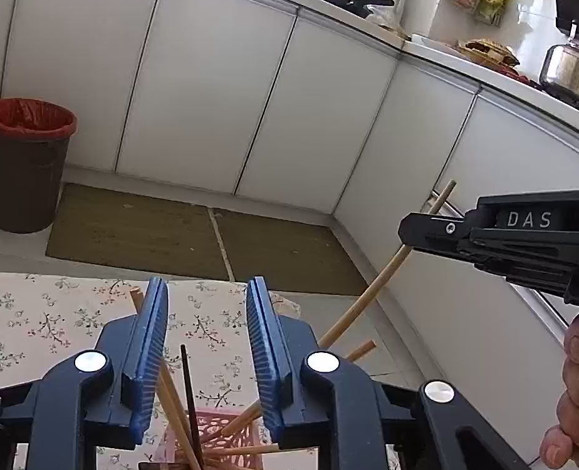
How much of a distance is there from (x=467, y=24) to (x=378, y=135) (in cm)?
78.3

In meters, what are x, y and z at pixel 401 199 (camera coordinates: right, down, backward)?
(0.345, -0.100, -1.150)

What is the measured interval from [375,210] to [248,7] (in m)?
0.74

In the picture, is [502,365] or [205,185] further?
[205,185]

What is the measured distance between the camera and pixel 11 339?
34.6cm

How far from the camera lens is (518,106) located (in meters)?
0.78

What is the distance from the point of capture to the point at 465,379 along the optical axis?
2.761ft

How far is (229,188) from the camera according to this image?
49.82 inches

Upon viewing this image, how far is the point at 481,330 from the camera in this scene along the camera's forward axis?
0.83 metres

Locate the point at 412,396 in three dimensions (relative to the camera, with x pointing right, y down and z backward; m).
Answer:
(0.029, 0.036, -0.079)

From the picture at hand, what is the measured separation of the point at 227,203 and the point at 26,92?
0.75 meters

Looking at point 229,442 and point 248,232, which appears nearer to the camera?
point 229,442

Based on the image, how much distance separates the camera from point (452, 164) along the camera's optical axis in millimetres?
980

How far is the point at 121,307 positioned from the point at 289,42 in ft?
2.97

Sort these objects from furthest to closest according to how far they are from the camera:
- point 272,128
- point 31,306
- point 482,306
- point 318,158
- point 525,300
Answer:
point 318,158 → point 272,128 → point 482,306 → point 525,300 → point 31,306

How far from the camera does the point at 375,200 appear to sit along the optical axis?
1.26 metres

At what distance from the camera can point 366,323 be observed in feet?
3.68

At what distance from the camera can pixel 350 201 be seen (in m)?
1.39

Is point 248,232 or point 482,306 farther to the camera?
point 248,232

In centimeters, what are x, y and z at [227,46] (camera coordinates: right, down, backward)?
(-16.0, -52.8, -98.4)

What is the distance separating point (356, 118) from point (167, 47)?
662 millimetres

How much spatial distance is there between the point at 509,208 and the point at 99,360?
0.14m

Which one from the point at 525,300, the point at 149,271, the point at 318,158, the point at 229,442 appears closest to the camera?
the point at 229,442
